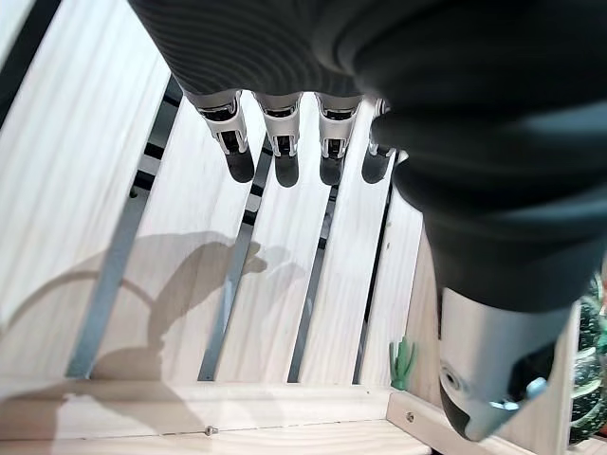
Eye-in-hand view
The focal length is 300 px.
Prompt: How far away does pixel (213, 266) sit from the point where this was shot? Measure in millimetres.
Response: The camera is 216 millimetres from pixel (213, 266).

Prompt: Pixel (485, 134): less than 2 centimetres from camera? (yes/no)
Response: no

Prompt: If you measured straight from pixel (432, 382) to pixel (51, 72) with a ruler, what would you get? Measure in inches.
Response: Looks like 14.4 inches.

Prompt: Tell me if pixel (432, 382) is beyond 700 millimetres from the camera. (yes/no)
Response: no

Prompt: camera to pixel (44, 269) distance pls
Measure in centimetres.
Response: Looks like 16.6 centimetres.

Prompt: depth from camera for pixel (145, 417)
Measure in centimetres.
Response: Close to 18.2 centimetres.

